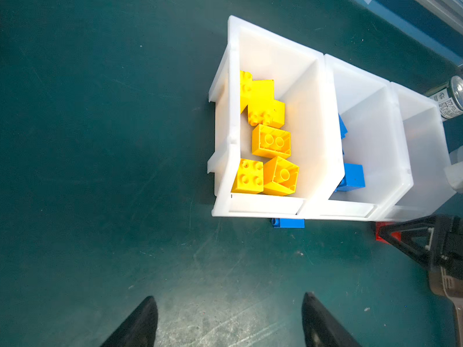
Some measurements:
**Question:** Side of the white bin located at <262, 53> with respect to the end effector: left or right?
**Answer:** right

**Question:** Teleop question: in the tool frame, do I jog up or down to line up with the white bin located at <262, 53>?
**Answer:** up

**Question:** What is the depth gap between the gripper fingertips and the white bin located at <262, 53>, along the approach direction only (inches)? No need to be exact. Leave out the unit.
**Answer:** 8

